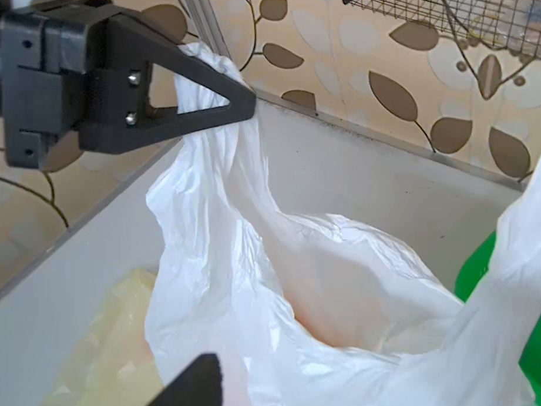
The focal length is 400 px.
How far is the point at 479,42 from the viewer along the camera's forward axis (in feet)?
1.597

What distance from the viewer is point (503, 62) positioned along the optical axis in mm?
481

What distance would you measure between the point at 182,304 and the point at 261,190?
8.9cm

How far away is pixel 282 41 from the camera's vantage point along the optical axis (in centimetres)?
75.2

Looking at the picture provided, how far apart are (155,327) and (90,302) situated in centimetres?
42.0

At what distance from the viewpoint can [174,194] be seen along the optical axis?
0.930ft

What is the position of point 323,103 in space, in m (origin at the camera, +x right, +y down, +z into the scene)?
(0.110, -0.191, 0.798)

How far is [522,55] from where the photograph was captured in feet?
1.497

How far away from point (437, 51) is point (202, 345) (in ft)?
1.580

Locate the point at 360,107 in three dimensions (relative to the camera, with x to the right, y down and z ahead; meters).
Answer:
(0.173, -0.172, 0.734)

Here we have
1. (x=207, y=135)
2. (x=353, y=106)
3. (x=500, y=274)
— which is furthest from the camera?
(x=353, y=106)

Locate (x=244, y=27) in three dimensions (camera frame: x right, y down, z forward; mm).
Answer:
(-49, -329, 800)

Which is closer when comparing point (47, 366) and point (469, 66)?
point (469, 66)

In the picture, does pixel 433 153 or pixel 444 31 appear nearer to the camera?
pixel 444 31

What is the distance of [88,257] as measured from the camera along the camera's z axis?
2.471 feet

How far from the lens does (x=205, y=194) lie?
10.91 inches

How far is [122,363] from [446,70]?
23.02 inches

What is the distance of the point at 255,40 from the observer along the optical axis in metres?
0.803

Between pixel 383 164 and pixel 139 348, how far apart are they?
443mm

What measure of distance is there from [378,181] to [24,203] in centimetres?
58.3

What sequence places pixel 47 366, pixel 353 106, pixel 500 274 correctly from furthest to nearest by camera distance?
1. pixel 353 106
2. pixel 47 366
3. pixel 500 274

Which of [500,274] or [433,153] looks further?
[433,153]

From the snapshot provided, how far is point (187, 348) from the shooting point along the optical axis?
1.031ft
